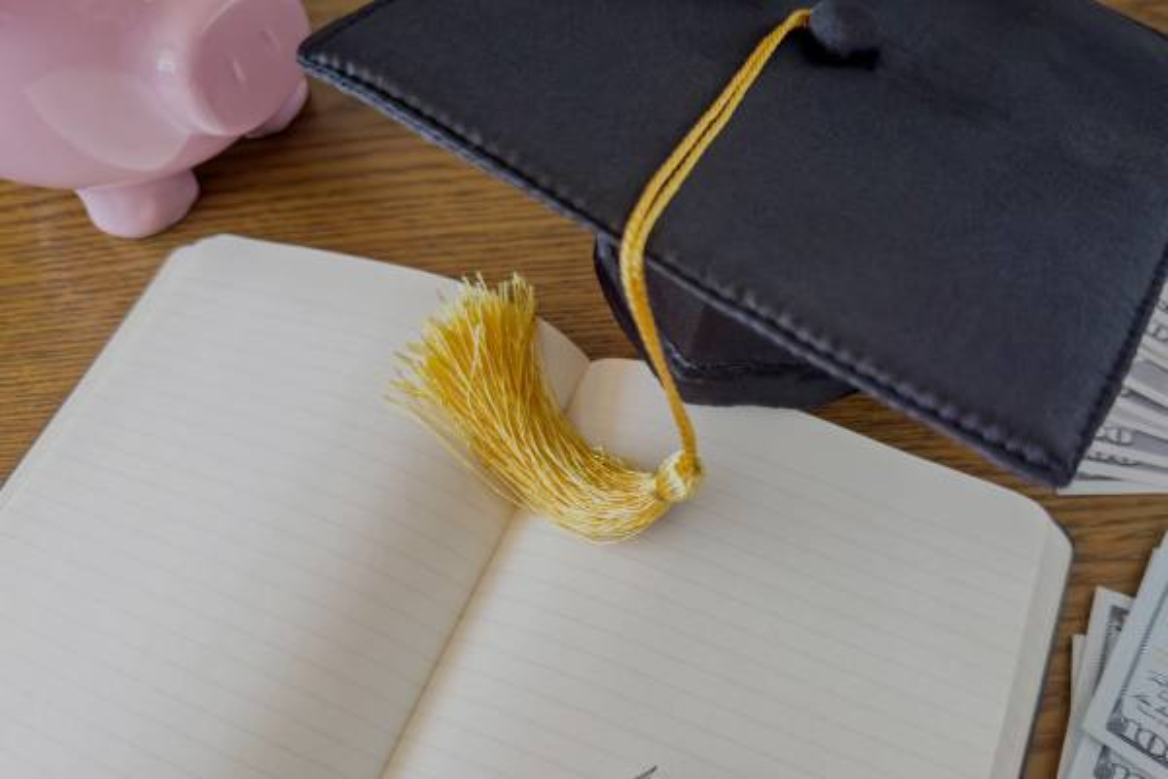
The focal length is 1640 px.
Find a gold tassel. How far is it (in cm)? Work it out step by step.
Location: (516, 392)
Endpoints: (497, 489), (801, 10)
Span in pixels = sqrt((801 - 497)**2 + (489 - 10)**2) = 567 px
Actual span ~ 15.7 cm
Distance from the camera = focal length * actual span / span in pixels = 1640 * 15.7 / 567 = 45.4 cm
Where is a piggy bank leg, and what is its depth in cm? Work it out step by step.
Location: (141, 205)
Endpoints: (90, 215), (197, 195)
Span in pixels = sqrt((197 - 90)**2 + (215 - 195)**2) = 109 px
Actual span ~ 3.3 cm
Distance from the camera = focal length * actual span / span in pixels = 1640 * 3.3 / 109 = 49.7 cm
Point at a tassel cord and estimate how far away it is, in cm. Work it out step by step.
Location: (653, 213)
Endpoints: (664, 497), (797, 10)
Span in pixels = sqrt((797 - 664)**2 + (497 - 10)**2) = 505 px
Actual span ~ 11.6 cm
Distance from the camera = focal length * actual span / span in pixels = 1640 * 11.6 / 505 = 37.7 cm
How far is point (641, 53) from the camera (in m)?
0.39
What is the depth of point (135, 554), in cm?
44.5
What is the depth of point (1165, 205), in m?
0.39
